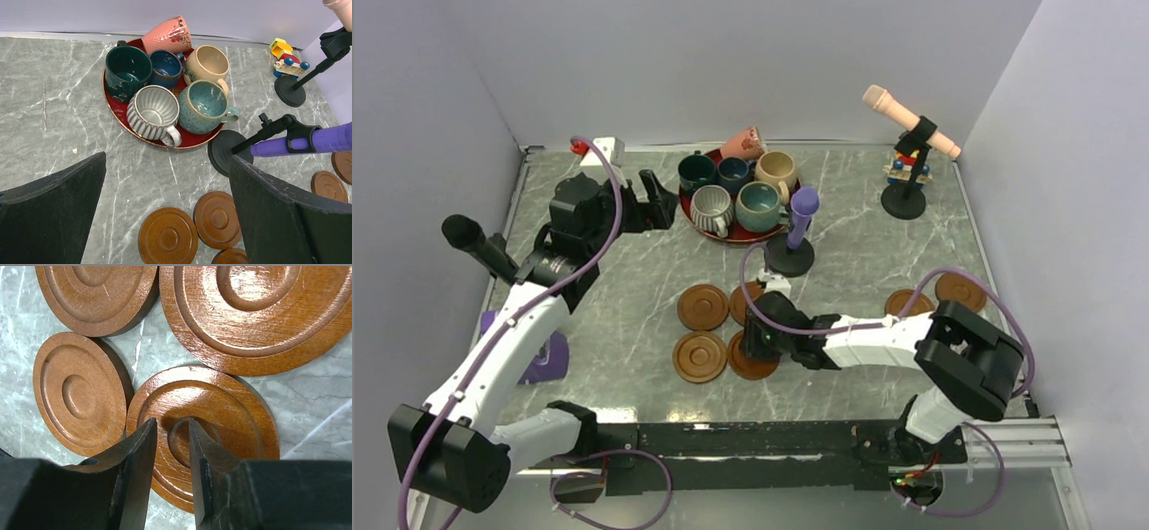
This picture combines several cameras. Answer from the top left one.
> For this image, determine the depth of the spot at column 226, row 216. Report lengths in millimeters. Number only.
434
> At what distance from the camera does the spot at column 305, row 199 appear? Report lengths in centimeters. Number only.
7.4
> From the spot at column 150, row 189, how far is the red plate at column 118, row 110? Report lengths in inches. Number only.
6.9
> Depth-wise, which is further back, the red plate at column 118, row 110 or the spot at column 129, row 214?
red plate at column 118, row 110
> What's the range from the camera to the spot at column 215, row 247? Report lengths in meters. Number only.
0.401
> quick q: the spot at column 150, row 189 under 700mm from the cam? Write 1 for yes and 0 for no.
1
